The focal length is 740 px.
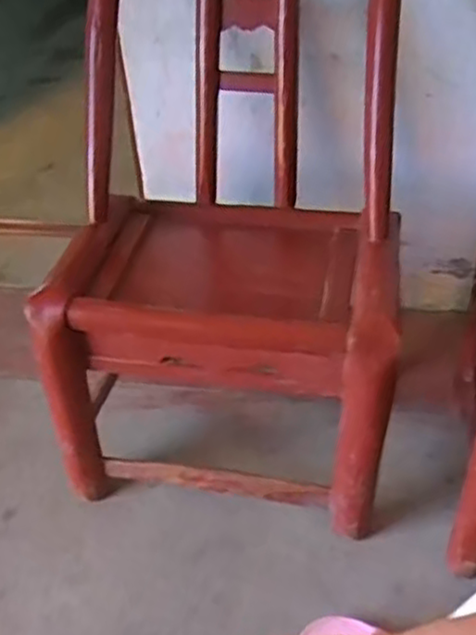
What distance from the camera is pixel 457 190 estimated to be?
1.11m

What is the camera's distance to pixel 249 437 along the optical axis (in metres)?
1.01

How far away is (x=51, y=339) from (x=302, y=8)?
0.49 m

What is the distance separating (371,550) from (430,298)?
46.0 centimetres

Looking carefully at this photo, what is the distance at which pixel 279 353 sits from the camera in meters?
0.76

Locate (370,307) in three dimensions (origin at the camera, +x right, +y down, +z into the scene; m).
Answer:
(0.135, -0.010, 0.752)

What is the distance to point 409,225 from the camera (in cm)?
110.6

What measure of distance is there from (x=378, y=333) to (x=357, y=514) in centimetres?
24.2

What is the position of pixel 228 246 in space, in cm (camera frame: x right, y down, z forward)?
(-1.2, -8.8, 91.4)

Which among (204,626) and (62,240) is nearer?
(204,626)

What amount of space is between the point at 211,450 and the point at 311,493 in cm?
16.4

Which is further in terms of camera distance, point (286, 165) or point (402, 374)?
point (402, 374)

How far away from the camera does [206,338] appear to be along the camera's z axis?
0.76 metres

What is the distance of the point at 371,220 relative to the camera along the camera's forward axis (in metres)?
0.82

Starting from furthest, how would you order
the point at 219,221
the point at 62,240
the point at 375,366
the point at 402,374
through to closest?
the point at 62,240 > the point at 402,374 > the point at 219,221 > the point at 375,366

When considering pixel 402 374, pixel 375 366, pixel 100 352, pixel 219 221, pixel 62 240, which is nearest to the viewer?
pixel 375 366

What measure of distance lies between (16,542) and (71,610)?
0.387 ft

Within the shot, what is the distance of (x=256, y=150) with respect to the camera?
3.378 feet

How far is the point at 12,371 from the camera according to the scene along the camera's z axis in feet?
3.66

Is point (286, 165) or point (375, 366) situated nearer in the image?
point (375, 366)

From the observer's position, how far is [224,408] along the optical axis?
1.04 metres

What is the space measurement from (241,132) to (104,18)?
0.27 meters

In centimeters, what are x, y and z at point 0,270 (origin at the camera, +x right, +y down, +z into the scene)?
(-43.2, -8.6, 135.0)
